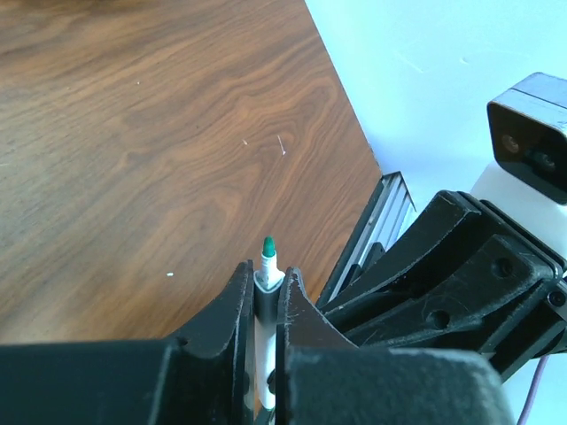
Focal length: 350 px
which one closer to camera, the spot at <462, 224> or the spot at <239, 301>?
The spot at <239, 301>.
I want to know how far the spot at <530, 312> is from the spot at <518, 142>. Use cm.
7.1 centimetres.
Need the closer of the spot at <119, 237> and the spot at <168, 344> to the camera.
The spot at <168, 344>.
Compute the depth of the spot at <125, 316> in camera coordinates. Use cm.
24.8 centimetres.
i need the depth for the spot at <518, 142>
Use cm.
14.6 centimetres.
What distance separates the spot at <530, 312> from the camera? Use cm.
13.9 centimetres.
